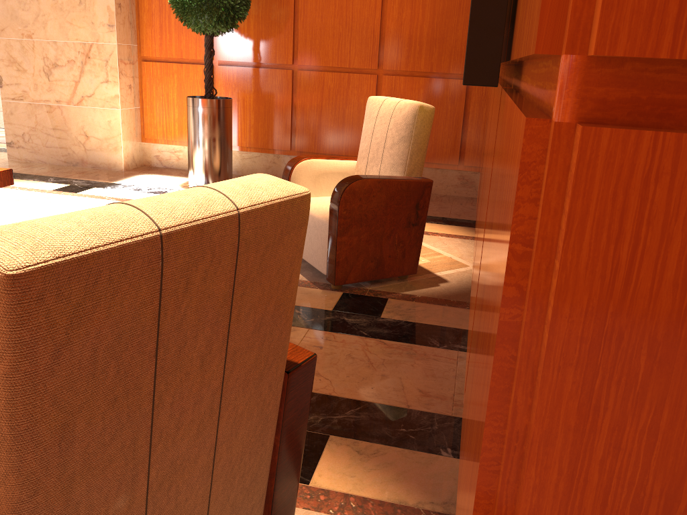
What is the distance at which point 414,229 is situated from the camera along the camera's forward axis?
3.20m

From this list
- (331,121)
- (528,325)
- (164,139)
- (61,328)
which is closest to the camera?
(528,325)

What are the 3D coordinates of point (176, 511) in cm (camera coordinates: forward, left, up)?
(97, 27, -45)

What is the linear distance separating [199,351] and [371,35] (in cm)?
482

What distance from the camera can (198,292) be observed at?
2.75ft

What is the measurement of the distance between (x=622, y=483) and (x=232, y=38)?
5.61 meters

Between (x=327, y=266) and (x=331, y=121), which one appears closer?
(x=327, y=266)

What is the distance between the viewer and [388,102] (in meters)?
3.36

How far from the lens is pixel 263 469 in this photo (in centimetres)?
119

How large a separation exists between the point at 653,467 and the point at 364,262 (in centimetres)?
261

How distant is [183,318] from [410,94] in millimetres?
4785

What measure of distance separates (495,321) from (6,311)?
49cm

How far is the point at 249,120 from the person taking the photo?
5741 mm

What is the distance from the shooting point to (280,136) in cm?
572

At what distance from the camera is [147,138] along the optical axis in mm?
6062

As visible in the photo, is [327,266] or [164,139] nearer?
[327,266]

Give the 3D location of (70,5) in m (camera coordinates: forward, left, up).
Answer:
(5.50, 2.53, 2.12)

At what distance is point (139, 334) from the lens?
0.77 meters

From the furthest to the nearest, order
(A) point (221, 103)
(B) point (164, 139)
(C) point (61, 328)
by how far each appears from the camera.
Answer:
(B) point (164, 139), (A) point (221, 103), (C) point (61, 328)

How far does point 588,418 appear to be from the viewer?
49cm

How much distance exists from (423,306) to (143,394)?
7.40ft

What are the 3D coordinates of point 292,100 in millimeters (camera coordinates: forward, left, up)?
(5618, 485, 1256)

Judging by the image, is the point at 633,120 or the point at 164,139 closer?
the point at 633,120
